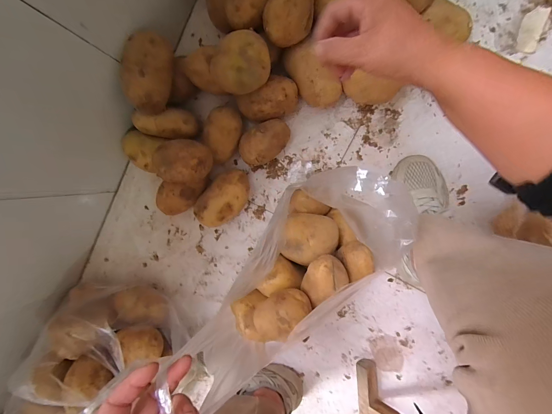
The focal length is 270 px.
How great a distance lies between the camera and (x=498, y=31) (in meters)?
0.494

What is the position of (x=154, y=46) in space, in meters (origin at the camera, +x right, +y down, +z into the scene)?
(-0.201, -0.266, 0.445)

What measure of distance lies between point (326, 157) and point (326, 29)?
0.990ft

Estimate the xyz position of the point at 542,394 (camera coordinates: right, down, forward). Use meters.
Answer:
(0.139, 0.098, 0.140)

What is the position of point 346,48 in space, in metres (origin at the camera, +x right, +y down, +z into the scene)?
(0.064, -0.146, 0.247)

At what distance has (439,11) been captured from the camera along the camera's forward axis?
0.447 m

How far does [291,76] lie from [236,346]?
494 millimetres

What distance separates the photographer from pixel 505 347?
15.9 centimetres

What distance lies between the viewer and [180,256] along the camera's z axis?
60.4cm

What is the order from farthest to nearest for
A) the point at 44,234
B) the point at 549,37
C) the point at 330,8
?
the point at 44,234, the point at 549,37, the point at 330,8

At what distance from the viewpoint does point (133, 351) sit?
497mm

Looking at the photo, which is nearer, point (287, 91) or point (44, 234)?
point (287, 91)

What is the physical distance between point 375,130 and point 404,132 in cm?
5.6

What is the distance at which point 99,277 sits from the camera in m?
0.634

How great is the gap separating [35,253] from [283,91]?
0.640 m

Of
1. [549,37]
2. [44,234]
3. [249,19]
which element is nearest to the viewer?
[249,19]

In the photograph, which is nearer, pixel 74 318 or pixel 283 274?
pixel 283 274

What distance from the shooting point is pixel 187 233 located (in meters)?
0.595

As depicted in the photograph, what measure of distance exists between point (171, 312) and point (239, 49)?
19.46 inches

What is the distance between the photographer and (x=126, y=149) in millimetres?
523

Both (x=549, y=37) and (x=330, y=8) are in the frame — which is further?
(x=549, y=37)

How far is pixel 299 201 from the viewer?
48.8cm
